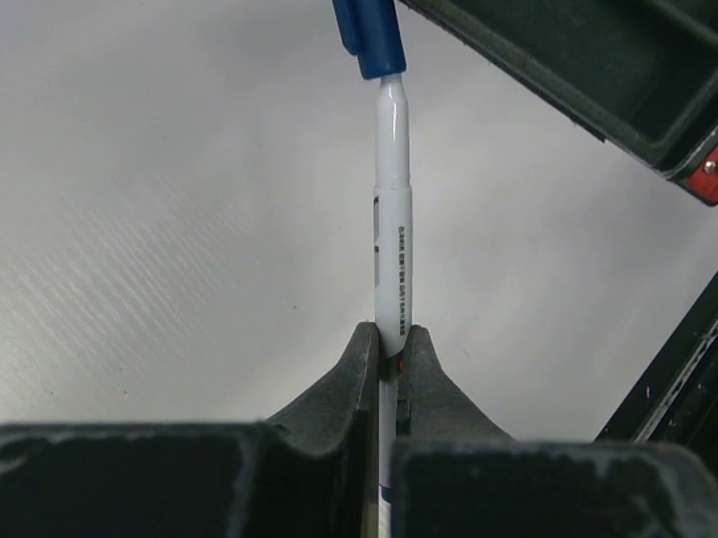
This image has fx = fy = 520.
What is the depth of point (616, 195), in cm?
36.0
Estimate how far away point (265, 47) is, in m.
0.286
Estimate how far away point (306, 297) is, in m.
0.265
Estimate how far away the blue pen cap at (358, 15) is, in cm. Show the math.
Real size ≈ 1.3 cm
Edge pixels: (336, 21), (394, 7)
Apparent size = √((394 - 336)² + (21 - 7)²) = 60 px
Depth = focal length × real size / apparent size = 520 × 1.3 / 60 = 11.3 cm
